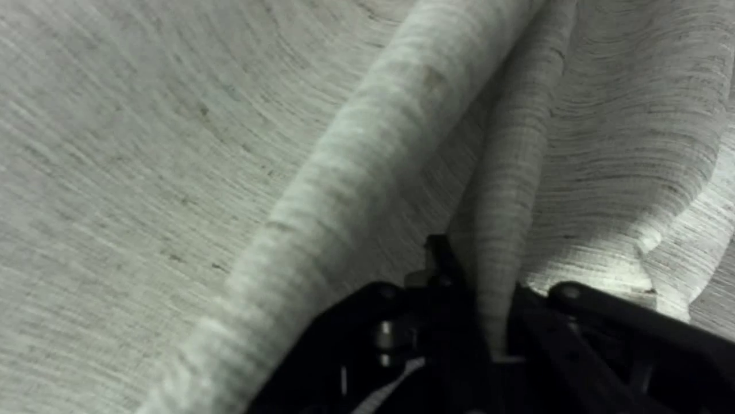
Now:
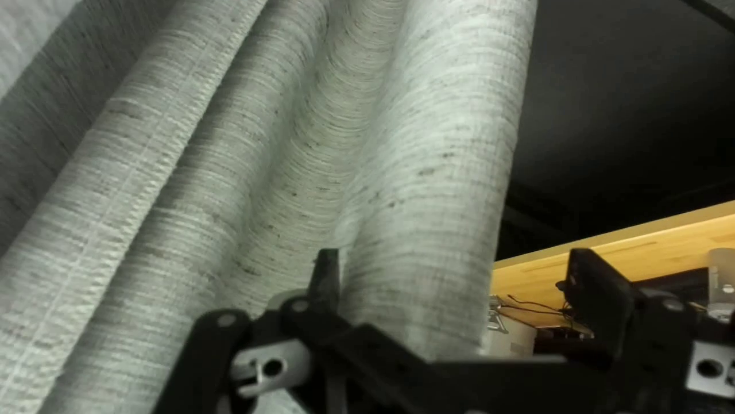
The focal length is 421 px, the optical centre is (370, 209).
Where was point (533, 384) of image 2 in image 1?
on the gripper
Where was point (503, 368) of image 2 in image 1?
on the gripper
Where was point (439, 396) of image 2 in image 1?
on the gripper
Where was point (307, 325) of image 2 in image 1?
on the gripper
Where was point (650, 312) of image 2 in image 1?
on the gripper
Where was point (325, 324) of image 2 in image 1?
on the gripper
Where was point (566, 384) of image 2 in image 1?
on the gripper
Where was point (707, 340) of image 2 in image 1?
on the gripper
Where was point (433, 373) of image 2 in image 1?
on the gripper
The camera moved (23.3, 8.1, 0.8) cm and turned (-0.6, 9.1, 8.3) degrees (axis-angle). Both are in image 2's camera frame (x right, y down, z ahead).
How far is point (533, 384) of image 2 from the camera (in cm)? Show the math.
Same point in image 1: it moves with the camera, so can't triangulate
Depth by eye ≈ 8.9 cm
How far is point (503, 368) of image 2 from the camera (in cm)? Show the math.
Same point in image 1: it moves with the camera, so can't triangulate
Depth by eye ≈ 9.3 cm
